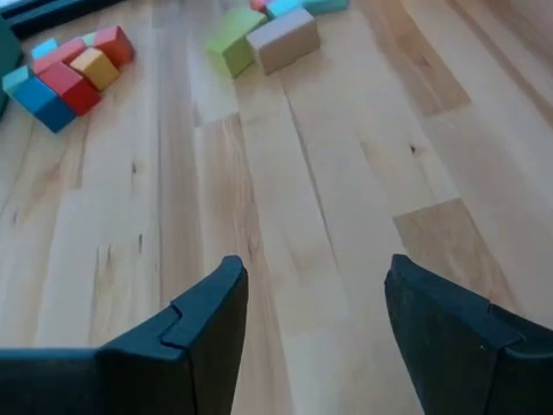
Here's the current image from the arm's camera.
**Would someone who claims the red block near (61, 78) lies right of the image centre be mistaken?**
Yes

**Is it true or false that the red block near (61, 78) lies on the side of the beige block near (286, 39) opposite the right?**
True

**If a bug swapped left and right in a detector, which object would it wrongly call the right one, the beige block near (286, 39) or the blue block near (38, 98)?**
The blue block

